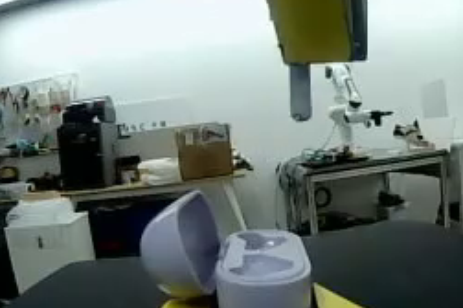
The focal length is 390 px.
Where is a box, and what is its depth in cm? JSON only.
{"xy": [201, 143], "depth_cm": 244.5}
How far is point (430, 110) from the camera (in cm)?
285.6
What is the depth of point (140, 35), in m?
3.051
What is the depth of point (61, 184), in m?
2.711
